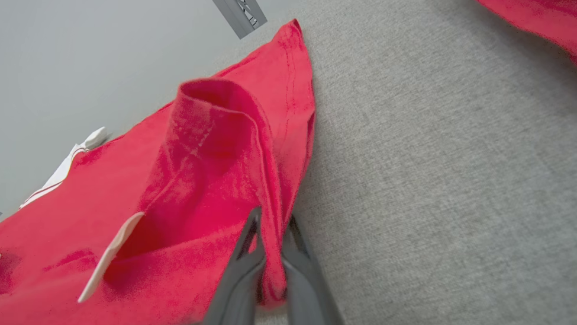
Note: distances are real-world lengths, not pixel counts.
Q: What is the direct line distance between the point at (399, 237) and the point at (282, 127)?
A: The point at (282, 127) lies at a distance from the point at (399, 237) of about 8.4 cm.
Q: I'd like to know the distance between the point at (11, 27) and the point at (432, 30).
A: The direct distance between the point at (11, 27) and the point at (432, 30) works out to 70.5 cm.
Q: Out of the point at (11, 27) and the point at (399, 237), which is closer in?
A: Comparing how far the point at (11, 27) and the point at (399, 237) are from the camera, the nearer is the point at (399, 237).
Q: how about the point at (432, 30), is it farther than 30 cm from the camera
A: No
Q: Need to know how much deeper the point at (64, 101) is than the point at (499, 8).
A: Relative to the camera, the point at (64, 101) is deeper than the point at (499, 8) by 49.0 cm.
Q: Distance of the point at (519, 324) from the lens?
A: The point at (519, 324) appears at a camera distance of 9.0 cm.
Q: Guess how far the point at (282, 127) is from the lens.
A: The point at (282, 127) appears at a camera distance of 16.7 cm.
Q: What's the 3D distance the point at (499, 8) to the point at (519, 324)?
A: The direct distance between the point at (499, 8) and the point at (519, 324) works out to 12.7 cm.
